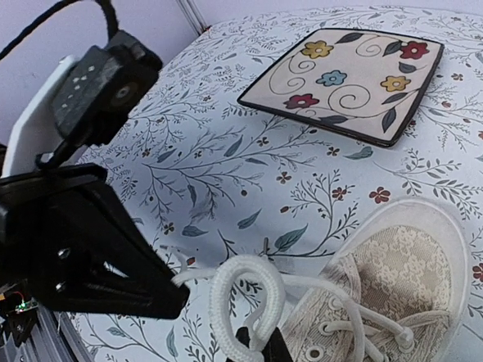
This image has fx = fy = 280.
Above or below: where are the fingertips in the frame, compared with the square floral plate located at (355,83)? In the frame, the fingertips are below the square floral plate located at (355,83).
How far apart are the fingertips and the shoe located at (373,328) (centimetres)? The fingertips are 6.5 centimetres from the shoe located at (373,328).
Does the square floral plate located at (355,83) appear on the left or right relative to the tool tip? That's right.
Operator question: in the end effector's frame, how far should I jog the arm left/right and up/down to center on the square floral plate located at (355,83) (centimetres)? To center the square floral plate located at (355,83) on the tool axis, the gripper moves 11.6 centimetres right and 7.9 centimetres up.
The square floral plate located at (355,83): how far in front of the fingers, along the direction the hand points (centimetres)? 25.8 centimetres from the fingertips.
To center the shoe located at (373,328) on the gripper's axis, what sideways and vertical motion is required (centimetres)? In the tool frame, pointing the fingers straight at the shoe located at (373,328) calls for a shift of 5.8 centimetres right and 2.4 centimetres down.
